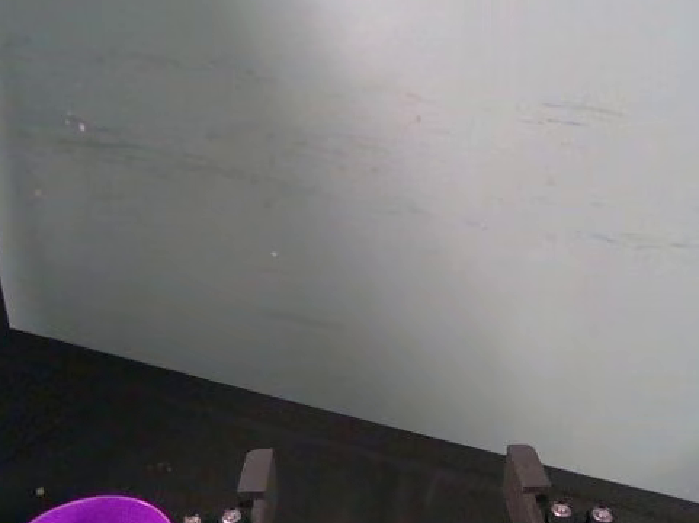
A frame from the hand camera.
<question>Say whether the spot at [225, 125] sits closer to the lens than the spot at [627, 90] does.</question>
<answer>no</answer>
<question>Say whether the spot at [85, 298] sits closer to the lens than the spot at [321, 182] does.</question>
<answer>no</answer>
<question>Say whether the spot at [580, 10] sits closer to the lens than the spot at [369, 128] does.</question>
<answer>yes</answer>
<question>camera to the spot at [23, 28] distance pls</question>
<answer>about 33.0 in</answer>
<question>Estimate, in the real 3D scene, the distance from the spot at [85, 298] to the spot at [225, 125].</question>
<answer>about 15.2 in</answer>
